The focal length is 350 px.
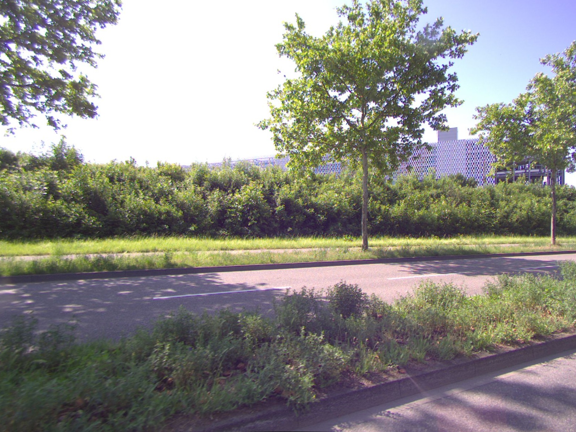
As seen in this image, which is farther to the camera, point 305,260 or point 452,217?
point 452,217

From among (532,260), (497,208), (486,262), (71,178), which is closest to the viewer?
(486,262)

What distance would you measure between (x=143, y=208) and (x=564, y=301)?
69.1ft

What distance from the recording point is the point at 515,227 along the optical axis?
37877 millimetres

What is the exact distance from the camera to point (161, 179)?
27354 millimetres

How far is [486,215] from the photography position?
119 feet

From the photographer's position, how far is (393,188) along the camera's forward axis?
37.1 metres

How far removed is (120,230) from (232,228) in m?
6.74

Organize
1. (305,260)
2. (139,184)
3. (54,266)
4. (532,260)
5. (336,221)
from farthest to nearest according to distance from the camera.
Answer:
1. (336,221)
2. (139,184)
3. (532,260)
4. (305,260)
5. (54,266)

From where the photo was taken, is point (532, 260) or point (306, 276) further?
point (532, 260)

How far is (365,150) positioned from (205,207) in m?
14.3

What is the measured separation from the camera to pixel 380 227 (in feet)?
97.2

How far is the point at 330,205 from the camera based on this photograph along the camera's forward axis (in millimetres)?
28293

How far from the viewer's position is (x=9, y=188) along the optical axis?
1862 cm

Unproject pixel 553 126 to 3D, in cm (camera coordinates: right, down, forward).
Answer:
(1369, -444, 1814)

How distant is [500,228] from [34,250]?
3874cm

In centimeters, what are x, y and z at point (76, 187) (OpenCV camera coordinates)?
(-1248, -160, 2108)

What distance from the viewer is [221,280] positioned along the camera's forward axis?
8424 mm

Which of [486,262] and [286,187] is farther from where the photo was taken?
[286,187]

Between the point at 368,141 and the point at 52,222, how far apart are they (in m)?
17.0

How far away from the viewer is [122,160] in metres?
28.7

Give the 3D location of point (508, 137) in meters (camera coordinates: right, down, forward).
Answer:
(13.64, -4.68, 21.79)

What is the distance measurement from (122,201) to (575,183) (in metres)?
58.7
